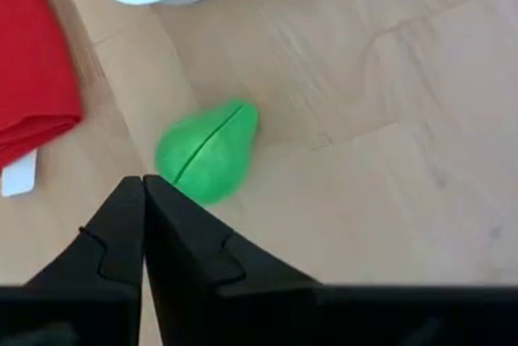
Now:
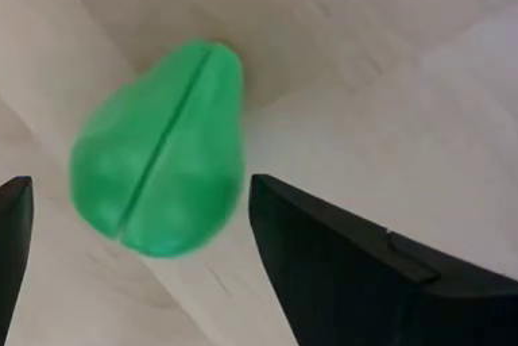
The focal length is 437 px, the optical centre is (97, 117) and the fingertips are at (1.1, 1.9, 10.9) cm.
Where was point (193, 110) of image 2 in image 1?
[229, 127]
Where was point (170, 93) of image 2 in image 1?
[216, 120]
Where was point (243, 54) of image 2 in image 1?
[261, 115]
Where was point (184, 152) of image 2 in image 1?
[216, 148]
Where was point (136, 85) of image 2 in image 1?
[198, 115]
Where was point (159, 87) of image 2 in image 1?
[211, 116]
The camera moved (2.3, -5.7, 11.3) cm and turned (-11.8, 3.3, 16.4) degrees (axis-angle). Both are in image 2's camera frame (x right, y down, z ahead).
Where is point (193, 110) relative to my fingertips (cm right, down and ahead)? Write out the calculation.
Same point in image 1: (229, 127)
Lens distortion: small
Corrected for the turn = (229, 127) rotated by (11.8, -3.3, -16.4) degrees = (190, 3)
Parallax in y = 3 - 110 = -107 px
Pixels from centre = 3 - 117 = -114 px
Depth = (focal length × move down - pixels from centre × move ahead) / parallax = (437 × (-5.7) - (-114) × 11.3) / (-107) = (-2490.9 - (-1288.2)) / (-107) = -1202.7 / (-107) = 11.2 cm
Right of the camera = (x - centre x) × depth / focal length = (193 - 97) × 11.2 / 437 = 2.5 cm
Down from the camera = (y - centre y) × depth / focal length = (110 - 117) × 11.2 / 437 = -0.2 cm
Offset = (right, down, depth) - fingertips = (2.5, -0.2, 11.2) - (1.1, 1.9, 10.9) = (1.4, -2.1, 0.3) cm
Would closing now pinch that exact spot? no
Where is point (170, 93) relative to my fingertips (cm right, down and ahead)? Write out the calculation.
Same point in image 1: (216, 120)
Lens distortion: small
Corrected for the turn = (216, 120) rotated by (11.8, -3.3, -16.4) degrees = (176, 0)
Parallax in y = 0 - 93 = -93 px
Pixels from centre = 0 - 117 = -117 px
Depth = (focal length × move down - pixels from centre × move ahead) / parallax = (437 × (-5.7) - (-117) × 11.3) / (-93) = (-2490.9 - (-1322.1)) / (-93) = -1168.8 / (-93) = 12.6 cm
Right of the camera = (x - centre x) × depth / focal length = (170 - 97) × 12.6 / 437 = 2.1 cm
Down from the camera = (y - centre y) × depth / focal length = (93 - 117) × 12.6 / 437 = -0.7 cm
Offset = (right, down, depth) - fingertips = (2.1, -0.7, 12.6) - (1.1, 1.9, 10.9) = (1.0, -2.6, 1.7) cm
Would closing now pinch that exact spot? no
